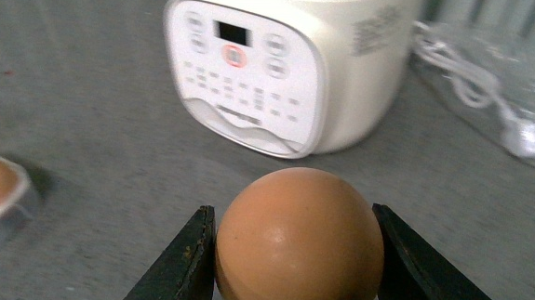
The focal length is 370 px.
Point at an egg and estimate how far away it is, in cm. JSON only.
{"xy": [300, 246], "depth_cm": 7.6}
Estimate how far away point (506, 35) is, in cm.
40.6
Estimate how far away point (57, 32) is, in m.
0.584
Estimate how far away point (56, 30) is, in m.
0.593
